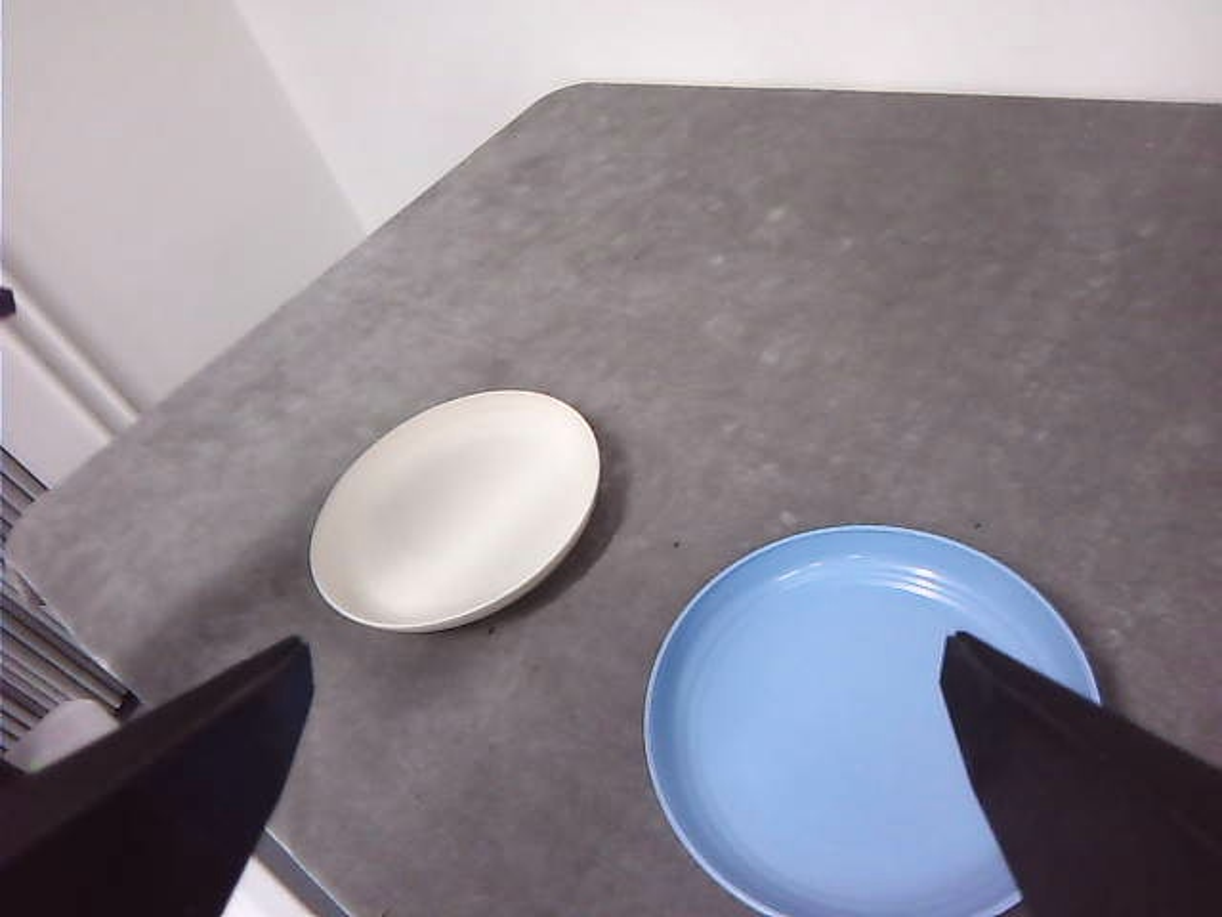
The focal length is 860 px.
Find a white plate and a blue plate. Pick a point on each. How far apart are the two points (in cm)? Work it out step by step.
White plate: pixel (461, 505), depth: about 58.9 cm
Blue plate: pixel (869, 717), depth: about 40.4 cm
Gap across the image: about 24.4 cm
Depth gap = 58.9 - 40.4 = 18.5 cm
Distance = sqrt(gap across the image^2 + depth gap^2) = sqrt(24.4^2 + 18.5^2) = 30.6 cm
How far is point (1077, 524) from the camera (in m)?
0.448
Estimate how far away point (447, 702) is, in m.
0.486
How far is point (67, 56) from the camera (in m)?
1.134
